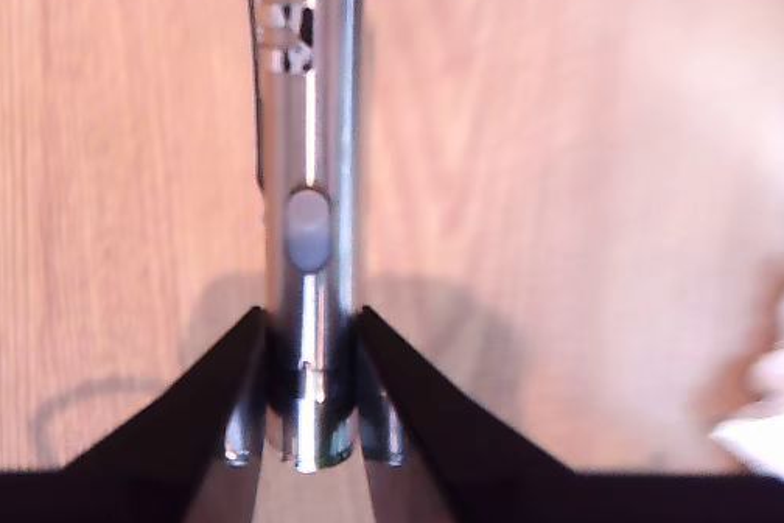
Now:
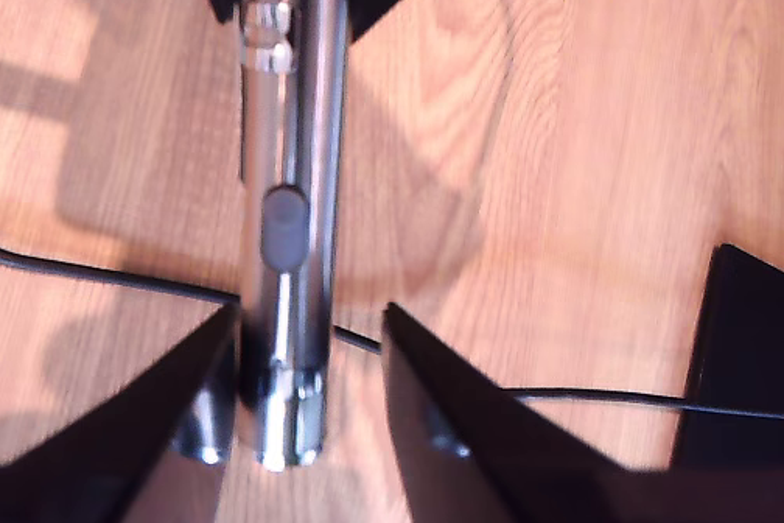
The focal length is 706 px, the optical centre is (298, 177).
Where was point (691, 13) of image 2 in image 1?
out of view
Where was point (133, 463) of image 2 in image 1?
on the gripper
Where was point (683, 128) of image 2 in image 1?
out of view
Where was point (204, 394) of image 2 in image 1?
on the gripper
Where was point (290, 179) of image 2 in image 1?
moved
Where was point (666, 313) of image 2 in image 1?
out of view
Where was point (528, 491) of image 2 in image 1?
on the gripper
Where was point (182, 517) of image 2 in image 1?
on the gripper
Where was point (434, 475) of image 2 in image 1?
on the gripper
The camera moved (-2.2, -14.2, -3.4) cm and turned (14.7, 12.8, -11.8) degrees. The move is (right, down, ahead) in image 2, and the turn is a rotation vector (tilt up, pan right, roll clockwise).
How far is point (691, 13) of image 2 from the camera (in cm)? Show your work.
Match in image 1: out of view, so can't triangulate
Depth by eye ~ 33.8 cm
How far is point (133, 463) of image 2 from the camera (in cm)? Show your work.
Match in image 1: it moves with the camera, so can't triangulate
Depth by eye ~ 8.0 cm
